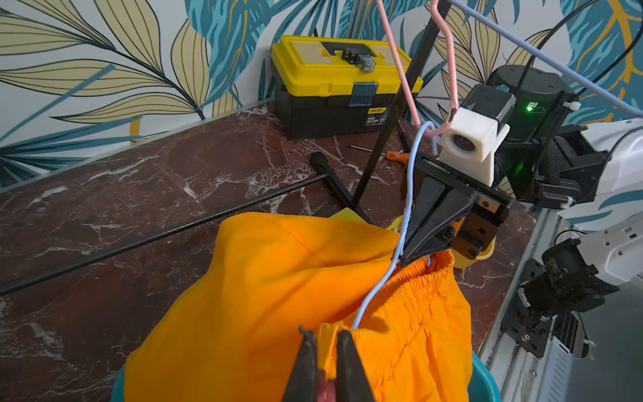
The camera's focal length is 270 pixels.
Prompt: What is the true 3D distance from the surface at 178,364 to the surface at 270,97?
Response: 27.2 inches.

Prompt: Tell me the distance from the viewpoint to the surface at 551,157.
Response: 11.3 inches.

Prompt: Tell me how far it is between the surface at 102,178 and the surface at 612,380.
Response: 38.0 inches.

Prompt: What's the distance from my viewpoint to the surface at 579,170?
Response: 11.0 inches.

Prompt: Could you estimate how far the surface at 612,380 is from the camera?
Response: 18.7 inches.

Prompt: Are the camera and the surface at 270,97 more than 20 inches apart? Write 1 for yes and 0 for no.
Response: 1

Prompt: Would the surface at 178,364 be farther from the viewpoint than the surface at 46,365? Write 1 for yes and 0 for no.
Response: 0

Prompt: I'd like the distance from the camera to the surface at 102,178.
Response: 20.0 inches.

